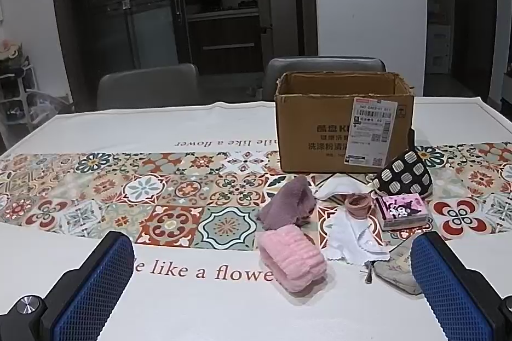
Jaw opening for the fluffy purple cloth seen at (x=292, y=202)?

Approx. 5.6 cm

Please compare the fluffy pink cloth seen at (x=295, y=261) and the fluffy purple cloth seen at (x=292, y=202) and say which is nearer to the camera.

The fluffy pink cloth

